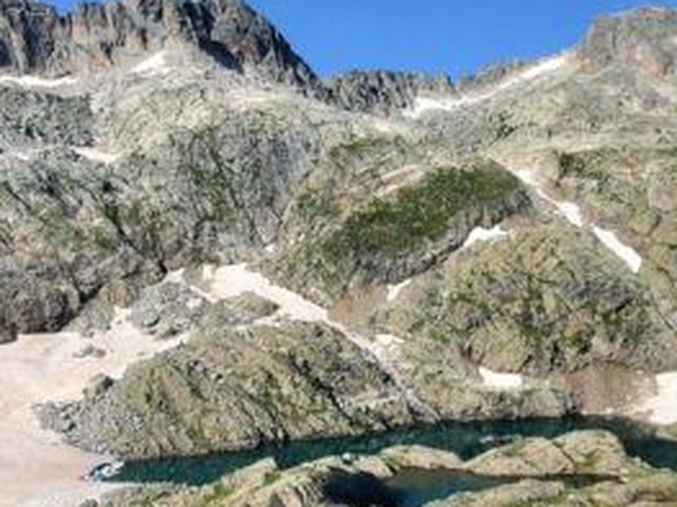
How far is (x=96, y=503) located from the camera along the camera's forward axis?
63.7m

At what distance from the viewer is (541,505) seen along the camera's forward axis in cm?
3730

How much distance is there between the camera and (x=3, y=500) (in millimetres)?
81943

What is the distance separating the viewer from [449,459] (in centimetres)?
7713

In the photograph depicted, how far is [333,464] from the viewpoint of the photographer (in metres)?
50.1

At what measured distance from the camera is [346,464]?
179 ft
